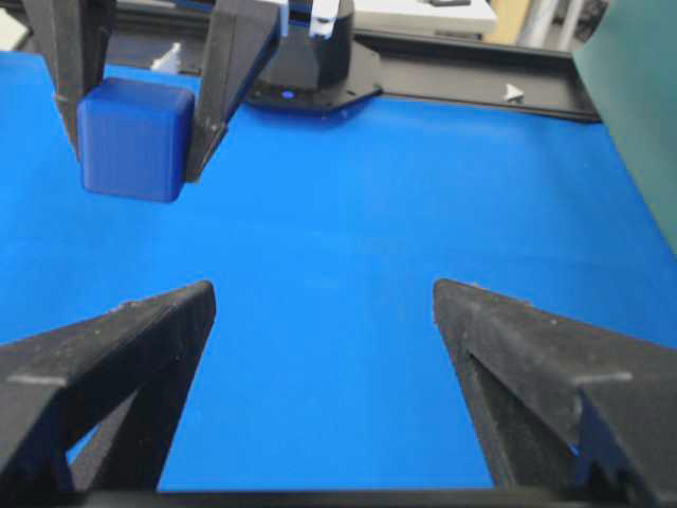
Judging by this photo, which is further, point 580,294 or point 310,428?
point 580,294

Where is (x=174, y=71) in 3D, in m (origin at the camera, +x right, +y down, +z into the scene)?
(-0.175, -0.207, 0.746)

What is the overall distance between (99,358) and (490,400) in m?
0.070

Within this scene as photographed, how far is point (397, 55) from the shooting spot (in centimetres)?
84.3

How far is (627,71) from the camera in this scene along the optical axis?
77.1 centimetres

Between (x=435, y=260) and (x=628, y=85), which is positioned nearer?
(x=435, y=260)

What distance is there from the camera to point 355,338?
0.515 m

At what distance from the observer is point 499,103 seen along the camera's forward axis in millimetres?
778

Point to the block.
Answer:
(139, 139)

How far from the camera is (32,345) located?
0.103 metres

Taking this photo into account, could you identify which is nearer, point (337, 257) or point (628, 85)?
point (337, 257)

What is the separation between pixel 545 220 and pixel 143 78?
43.9 cm

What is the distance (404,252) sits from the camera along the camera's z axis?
59.0 cm

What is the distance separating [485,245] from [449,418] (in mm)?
191

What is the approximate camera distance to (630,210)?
67.3 centimetres

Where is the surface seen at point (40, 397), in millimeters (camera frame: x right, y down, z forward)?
(-36, 17, 84)

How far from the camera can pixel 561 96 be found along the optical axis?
824 millimetres

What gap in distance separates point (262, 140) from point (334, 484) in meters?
0.373
